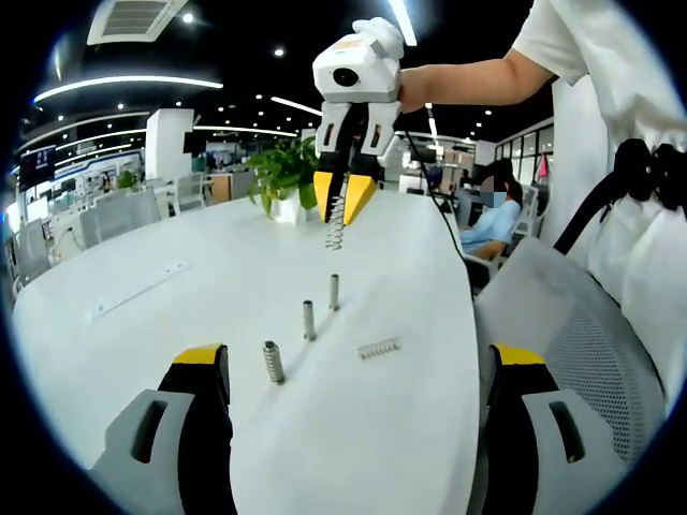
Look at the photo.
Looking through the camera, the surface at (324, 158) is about 21 cm away.
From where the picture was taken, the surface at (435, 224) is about 90 cm away.
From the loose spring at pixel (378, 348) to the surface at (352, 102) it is 29 cm.
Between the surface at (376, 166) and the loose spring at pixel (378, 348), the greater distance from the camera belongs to the loose spring at pixel (378, 348).
